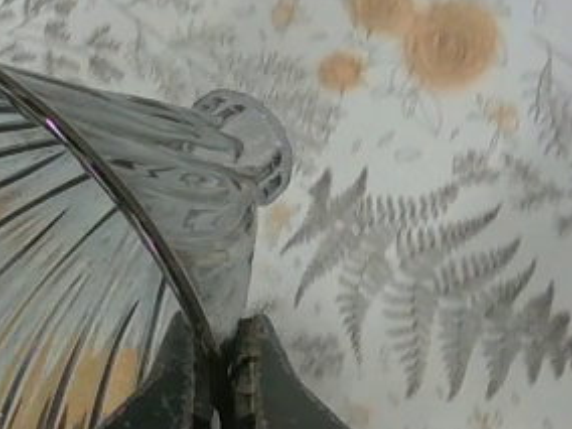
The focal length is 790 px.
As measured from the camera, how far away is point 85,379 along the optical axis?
184mm

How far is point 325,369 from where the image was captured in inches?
15.76

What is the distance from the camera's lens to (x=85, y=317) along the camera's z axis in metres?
0.189

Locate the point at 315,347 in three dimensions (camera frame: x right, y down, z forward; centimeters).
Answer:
(1.4, 6.8, 40.2)

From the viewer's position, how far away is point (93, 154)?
13.6 centimetres

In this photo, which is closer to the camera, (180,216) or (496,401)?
(180,216)

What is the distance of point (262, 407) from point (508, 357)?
0.304 meters

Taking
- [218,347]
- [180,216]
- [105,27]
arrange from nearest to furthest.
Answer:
[218,347] < [180,216] < [105,27]

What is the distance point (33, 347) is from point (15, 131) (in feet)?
0.171

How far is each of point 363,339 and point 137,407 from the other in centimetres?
30.7

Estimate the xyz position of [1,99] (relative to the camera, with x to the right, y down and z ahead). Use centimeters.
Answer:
(-5.8, -2.3, 15.9)

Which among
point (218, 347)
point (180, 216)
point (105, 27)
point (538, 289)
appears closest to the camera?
point (218, 347)

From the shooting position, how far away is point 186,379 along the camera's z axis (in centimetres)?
10.6

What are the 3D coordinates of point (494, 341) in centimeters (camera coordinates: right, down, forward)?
(9.9, 6.0, 37.9)

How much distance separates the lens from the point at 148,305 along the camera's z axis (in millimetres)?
190

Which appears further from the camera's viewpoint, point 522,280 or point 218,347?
point 522,280

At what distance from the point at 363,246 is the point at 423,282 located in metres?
0.035

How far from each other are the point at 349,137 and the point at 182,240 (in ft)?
0.883

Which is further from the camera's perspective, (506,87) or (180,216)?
(506,87)

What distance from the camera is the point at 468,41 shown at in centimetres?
39.2

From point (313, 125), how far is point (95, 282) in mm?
237

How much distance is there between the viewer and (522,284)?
0.378 metres

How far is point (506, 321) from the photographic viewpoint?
14.91 inches
